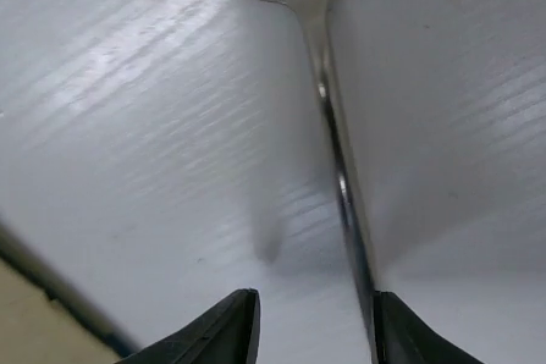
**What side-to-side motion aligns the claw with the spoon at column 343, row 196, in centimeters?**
Best guess: 0.9 cm right.

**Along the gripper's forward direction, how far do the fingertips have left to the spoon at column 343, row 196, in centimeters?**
Approx. 2.2 cm.

